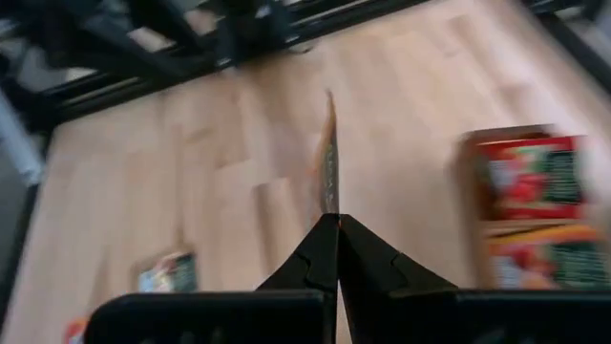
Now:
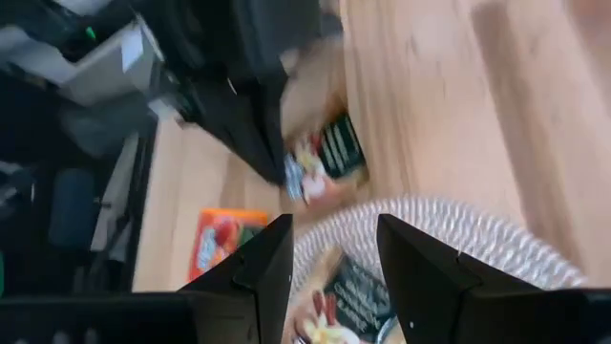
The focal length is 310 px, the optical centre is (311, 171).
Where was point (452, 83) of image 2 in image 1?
[240, 228]
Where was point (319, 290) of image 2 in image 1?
out of view
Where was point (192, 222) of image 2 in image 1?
[58, 332]
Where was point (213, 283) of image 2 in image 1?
on the gripper
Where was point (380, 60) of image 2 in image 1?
[204, 209]
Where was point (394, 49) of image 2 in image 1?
[213, 203]
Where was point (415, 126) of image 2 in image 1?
[221, 253]
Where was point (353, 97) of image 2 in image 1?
[188, 233]
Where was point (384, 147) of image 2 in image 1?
[204, 266]
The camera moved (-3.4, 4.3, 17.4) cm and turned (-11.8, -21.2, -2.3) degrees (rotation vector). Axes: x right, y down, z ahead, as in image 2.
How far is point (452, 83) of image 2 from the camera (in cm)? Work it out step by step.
In image 1: (240, 228)
Lens distortion: small
Without the rotation = (240, 228) rotated by (11.8, 21.2, 2.3) degrees = (356, 162)
Parallax in x = 356 − 452 = -96 px
Pixels from centre = 356 − 311 = 45 px
Depth = (focal length × move right − pixels from centre × move ahead) / parallax = (310 × (-3.4) − 45 × 17.4) / (-96) = (-1054 − 783) / (-96) = -1837 / (-96) = 19.1 cm
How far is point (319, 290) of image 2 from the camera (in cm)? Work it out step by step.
In image 1: out of view, so can't triangulate
Estimated depth ≈ 17.9 cm
